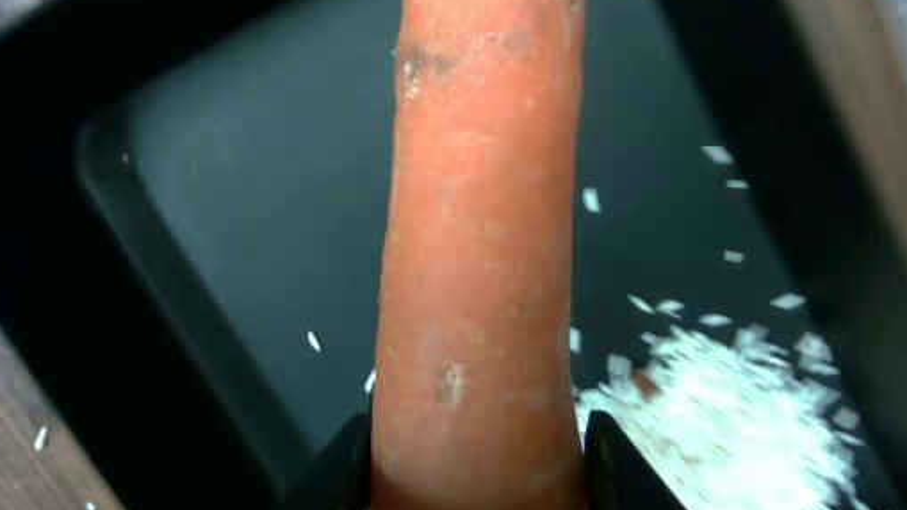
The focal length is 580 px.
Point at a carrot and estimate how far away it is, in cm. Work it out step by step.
Position in the image: (478, 496)
Opposite edges: (385, 238), (571, 238)
Apparent size = 571 - 385 = 186 px
Physical size ≈ 2.5 cm
Distance = focal length * physical size / apparent size = 580 * 2.5 / 186 = 7.8 cm
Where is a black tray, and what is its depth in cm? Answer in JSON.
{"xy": [154, 138], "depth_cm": 16.5}
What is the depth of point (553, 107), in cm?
7.6
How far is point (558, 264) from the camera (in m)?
0.077
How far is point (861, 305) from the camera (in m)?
0.157
